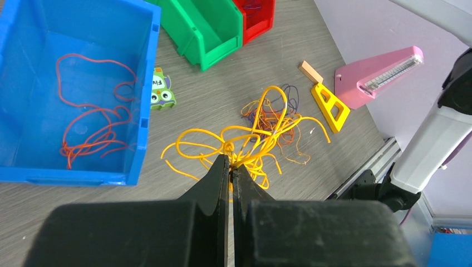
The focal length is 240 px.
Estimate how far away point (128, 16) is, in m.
0.33
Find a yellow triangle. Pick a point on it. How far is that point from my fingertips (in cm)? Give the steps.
Where the fingertips would meet: pixel (230, 163), depth ≈ 14.9 cm
Yellow triangle: pixel (327, 102), depth ≈ 62.5 cm
Forward = object depth - fingertip depth = 62.5 - 14.9 = 47.6 cm
Right of the fingertips ≈ 24.0 cm
Down from the fingertips ≈ -10.1 cm
Straight-line distance = √(forward² + right² + down²) = √(47.6² + 24.0² + (-10.1)²) = 54.3 cm
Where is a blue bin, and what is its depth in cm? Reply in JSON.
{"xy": [99, 29], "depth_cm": 35.0}
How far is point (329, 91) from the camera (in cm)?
64.1
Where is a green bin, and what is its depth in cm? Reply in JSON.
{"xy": [210, 37], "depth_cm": 49.9}
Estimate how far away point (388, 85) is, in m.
0.61
